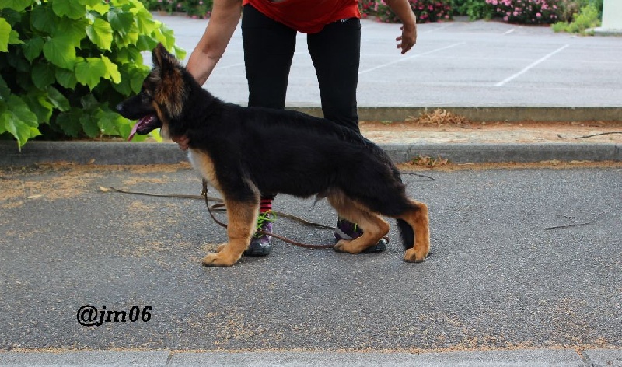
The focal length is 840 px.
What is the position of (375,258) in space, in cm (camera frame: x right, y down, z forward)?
(39, 45, 503)

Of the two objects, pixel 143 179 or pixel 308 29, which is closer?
pixel 308 29

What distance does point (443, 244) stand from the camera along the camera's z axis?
530 cm

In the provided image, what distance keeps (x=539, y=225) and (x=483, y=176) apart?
1.45 m

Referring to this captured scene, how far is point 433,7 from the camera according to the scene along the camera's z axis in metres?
28.9

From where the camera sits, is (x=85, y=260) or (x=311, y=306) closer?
(x=311, y=306)

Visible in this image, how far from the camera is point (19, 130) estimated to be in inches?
264

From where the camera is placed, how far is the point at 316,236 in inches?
218

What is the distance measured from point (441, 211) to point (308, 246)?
1.29m

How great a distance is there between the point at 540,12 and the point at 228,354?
26.2 meters

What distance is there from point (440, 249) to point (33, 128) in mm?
3555

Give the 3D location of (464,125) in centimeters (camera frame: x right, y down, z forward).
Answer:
(161, -61, 882)

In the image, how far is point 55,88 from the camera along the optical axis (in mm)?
7500

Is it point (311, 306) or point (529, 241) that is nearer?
point (311, 306)

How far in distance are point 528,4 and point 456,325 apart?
25690 mm

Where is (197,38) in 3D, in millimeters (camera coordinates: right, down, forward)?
(-2977, -3816, 22188)

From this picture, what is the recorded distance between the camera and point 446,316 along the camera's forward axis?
404 cm

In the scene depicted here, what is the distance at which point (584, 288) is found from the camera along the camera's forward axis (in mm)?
4453

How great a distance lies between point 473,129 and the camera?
8617mm

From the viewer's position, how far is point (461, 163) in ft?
24.8

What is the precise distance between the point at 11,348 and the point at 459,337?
1.98m

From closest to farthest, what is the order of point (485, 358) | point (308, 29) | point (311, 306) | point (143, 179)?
point (485, 358)
point (311, 306)
point (308, 29)
point (143, 179)

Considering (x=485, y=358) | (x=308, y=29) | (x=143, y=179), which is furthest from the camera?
(x=143, y=179)
